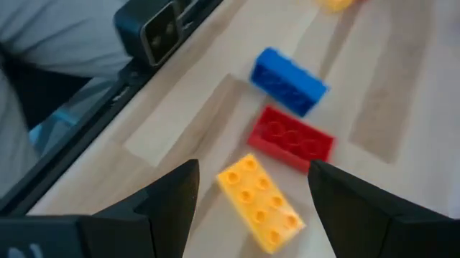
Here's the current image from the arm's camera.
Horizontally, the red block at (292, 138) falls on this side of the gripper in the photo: right
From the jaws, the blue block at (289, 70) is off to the right as seen in the photo.
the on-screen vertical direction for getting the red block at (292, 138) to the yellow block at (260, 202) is down
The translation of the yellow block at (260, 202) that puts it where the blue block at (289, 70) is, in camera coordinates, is 2.8 centimetres right, 9.9 centimetres up and 3.3 centimetres forward.
